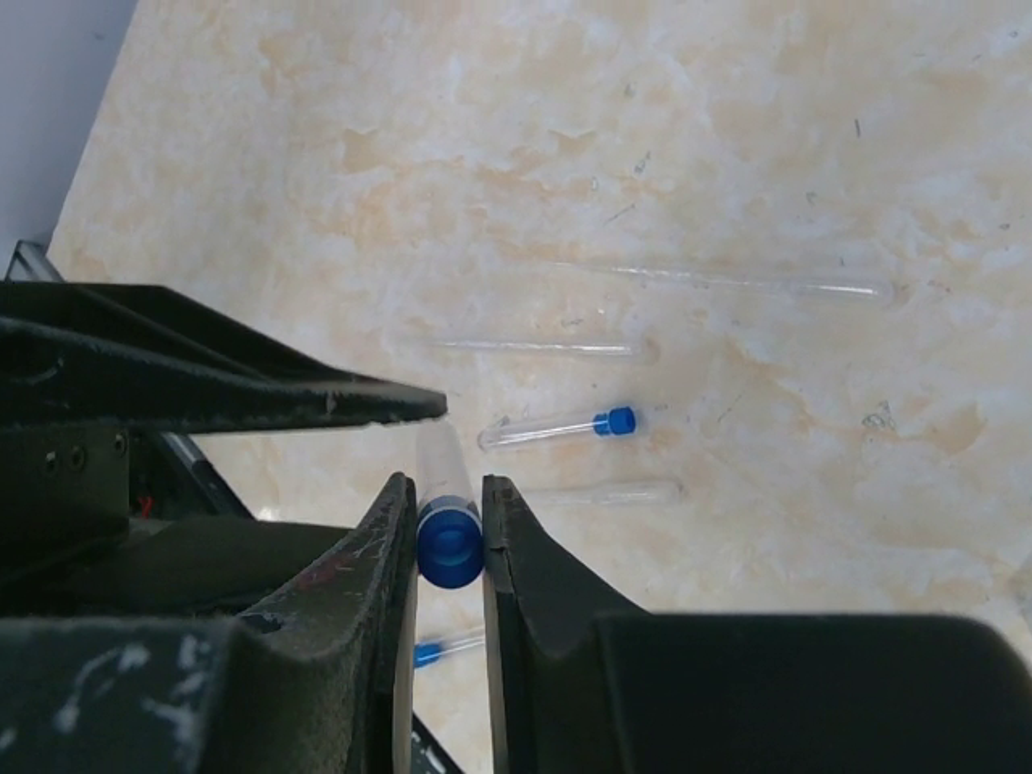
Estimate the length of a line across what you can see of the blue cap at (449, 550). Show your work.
Real size ≈ 1.6 cm
Endpoints: (449, 497), (449, 587)
Size in the image = 587 - 497 = 90 px
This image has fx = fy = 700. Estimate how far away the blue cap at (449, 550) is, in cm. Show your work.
Distance from the camera = focal length * real size / size in the image = 700 * 1.6 / 90 = 12.4 cm
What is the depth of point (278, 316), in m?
0.469
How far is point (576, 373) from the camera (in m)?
0.345
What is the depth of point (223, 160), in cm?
51.3
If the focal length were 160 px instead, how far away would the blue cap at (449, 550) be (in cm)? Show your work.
Distance from the camera = focal length * real size / size in the image = 160 * 1.6 / 90 = 2.8 cm
